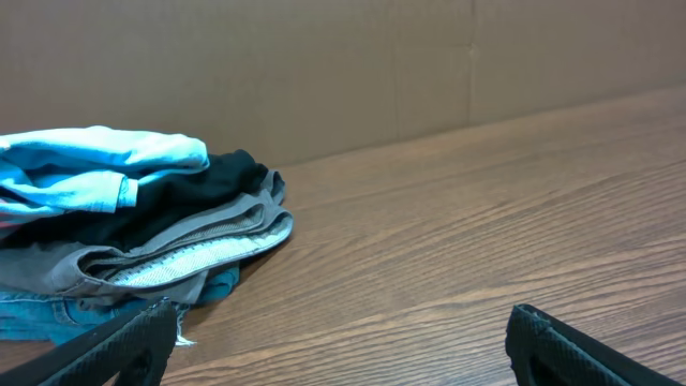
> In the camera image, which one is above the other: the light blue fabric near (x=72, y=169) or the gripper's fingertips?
The light blue fabric near (x=72, y=169)
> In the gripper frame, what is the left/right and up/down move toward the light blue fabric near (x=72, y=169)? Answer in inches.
8.4 in left / 1.2 in down
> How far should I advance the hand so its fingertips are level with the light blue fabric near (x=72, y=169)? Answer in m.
Approx. 0.180 m
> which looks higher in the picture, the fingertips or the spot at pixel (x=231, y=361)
The fingertips
